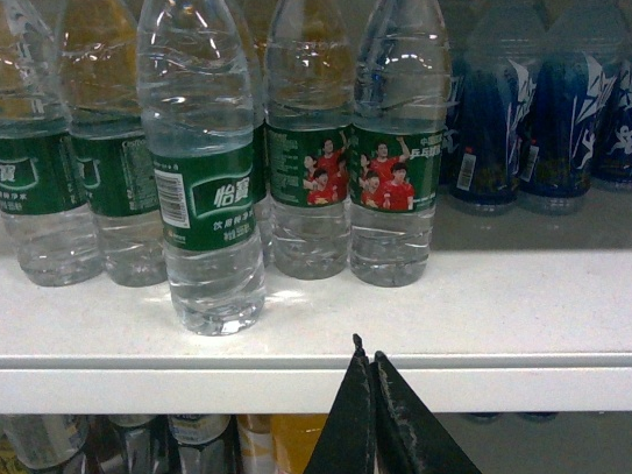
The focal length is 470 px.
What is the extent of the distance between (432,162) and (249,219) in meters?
0.128

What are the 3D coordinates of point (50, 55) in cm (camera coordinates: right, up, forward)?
(-16.8, 11.5, 30.0)

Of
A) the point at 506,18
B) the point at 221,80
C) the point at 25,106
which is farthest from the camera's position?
the point at 506,18

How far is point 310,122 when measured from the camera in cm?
30.9

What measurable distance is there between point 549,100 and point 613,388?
0.270 m

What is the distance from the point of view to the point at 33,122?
30.3 centimetres

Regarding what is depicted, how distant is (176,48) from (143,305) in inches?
7.21

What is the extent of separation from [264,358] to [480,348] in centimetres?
13.5

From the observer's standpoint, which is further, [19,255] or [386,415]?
[19,255]

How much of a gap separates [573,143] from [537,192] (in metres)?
0.056

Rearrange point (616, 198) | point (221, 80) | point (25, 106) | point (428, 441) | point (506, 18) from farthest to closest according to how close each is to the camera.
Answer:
point (616, 198) → point (506, 18) → point (25, 106) → point (221, 80) → point (428, 441)

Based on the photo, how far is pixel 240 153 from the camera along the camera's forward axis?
0.256m

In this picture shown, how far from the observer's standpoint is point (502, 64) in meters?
0.412

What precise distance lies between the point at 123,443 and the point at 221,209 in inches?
13.98

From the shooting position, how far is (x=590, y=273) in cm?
36.8

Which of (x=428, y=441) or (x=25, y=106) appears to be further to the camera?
(x=25, y=106)

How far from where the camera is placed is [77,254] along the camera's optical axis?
13.81 inches

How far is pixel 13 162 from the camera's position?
1.012 feet

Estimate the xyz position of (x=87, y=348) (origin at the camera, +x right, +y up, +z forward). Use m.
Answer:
(-0.144, -0.071, 0.290)

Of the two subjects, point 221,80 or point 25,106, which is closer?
point 221,80

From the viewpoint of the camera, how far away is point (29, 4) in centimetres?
29.6

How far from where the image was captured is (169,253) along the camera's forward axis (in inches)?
10.84

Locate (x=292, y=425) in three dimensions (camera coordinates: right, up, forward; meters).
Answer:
(-0.022, -0.173, 0.414)
